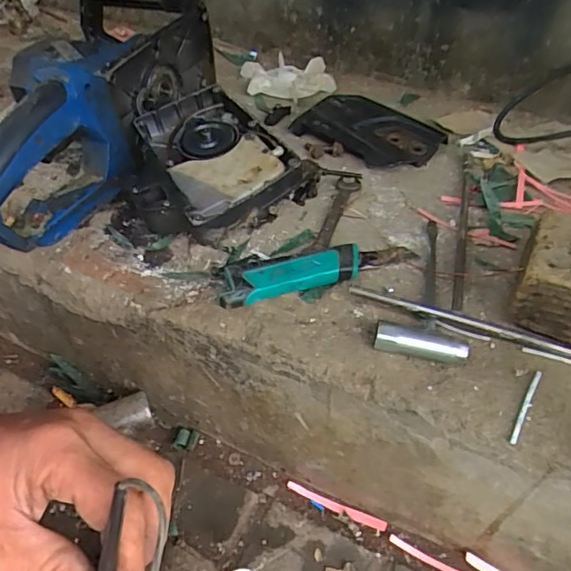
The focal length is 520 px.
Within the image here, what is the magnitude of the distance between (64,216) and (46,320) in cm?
11.7

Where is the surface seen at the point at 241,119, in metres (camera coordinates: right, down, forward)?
(-0.050, -0.190, 0.590)

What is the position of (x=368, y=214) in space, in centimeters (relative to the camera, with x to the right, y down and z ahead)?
(8.6, -7.4, 53.6)

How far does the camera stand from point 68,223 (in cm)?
51.9

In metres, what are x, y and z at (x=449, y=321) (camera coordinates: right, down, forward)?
(0.132, 0.029, 0.416)

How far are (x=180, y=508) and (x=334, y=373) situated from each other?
22.6cm

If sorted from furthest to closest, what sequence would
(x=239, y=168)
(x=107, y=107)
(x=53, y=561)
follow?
(x=107, y=107)
(x=239, y=168)
(x=53, y=561)

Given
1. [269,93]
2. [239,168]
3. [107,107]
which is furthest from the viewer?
[269,93]

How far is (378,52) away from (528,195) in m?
0.33

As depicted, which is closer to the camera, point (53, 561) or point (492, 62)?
point (53, 561)

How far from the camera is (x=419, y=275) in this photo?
46.6cm

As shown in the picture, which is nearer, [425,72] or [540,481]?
[540,481]

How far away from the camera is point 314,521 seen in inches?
19.28

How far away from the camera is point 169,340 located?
46.9cm

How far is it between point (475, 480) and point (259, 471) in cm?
22.3

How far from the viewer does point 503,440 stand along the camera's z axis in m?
0.36

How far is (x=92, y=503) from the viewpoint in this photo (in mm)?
232

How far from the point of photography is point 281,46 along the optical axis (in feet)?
2.75

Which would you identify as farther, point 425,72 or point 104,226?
point 425,72

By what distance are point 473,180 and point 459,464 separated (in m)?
0.32

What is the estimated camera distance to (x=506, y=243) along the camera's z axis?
1.644 ft

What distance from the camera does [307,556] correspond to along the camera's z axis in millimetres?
467

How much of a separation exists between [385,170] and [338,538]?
0.39m
